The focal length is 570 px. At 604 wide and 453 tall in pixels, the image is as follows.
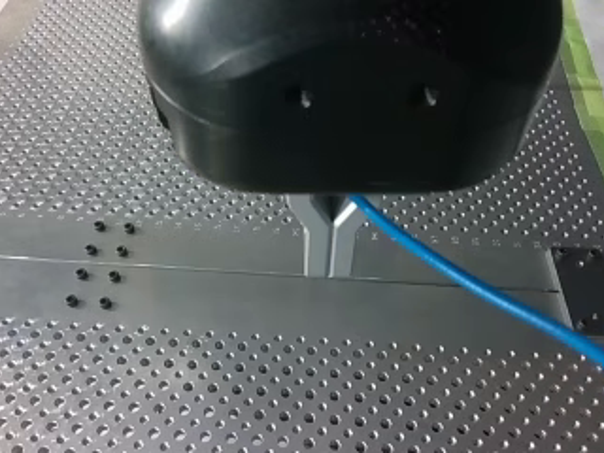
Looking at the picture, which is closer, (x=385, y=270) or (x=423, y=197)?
(x=385, y=270)

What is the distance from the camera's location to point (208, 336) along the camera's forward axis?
49.5 centimetres

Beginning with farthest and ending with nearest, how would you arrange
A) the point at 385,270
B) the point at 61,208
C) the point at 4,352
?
the point at 61,208
the point at 385,270
the point at 4,352

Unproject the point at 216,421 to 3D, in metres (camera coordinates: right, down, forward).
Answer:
(-0.067, 0.153, 0.445)

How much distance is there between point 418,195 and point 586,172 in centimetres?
19.5

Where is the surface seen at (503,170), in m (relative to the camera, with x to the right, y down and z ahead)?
(0.223, -0.062, 0.649)

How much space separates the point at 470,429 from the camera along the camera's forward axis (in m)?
0.45

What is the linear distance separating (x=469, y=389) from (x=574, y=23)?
63.7cm

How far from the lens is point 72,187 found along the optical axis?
0.61 metres

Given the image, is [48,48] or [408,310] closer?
[408,310]

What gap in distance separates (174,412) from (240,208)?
0.740ft

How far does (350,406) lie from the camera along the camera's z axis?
0.46 m

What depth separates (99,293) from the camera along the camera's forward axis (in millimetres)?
520

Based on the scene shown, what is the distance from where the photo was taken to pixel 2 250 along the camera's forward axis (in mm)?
548

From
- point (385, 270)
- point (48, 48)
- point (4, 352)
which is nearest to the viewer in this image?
point (4, 352)

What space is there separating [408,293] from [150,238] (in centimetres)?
25.6

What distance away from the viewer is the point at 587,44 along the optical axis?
2.713ft

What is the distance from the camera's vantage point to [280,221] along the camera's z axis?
23.06 inches

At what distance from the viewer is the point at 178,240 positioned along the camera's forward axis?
0.56 meters

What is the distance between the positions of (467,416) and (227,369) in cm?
19.7

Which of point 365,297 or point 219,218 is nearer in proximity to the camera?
point 365,297

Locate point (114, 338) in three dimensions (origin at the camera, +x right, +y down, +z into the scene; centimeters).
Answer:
(-16.2, 9.7, 48.9)

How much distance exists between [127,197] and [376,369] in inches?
12.31
